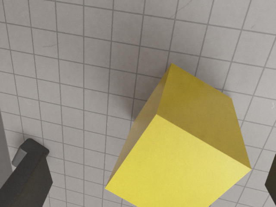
Of the plug at (26,147) and the block at (181,146), the camera is farther from the plug.
Looking through the camera, pixel (62,177) is about 24.9 centimeters away.
The picture puts pixel (66,152) at a depth of 23.1 centimeters.
The distance from the camera to pixel (153,104) is 13.5 centimeters.
The distance from pixel (153,104) to the block at (181,146) is 3.4 centimeters.
A string stretched from pixel (62,177) to the plug at (26,147) would measure 5.1 centimeters.
The estimated depth of pixel (53,98) from the camera is 20.4 centimeters.
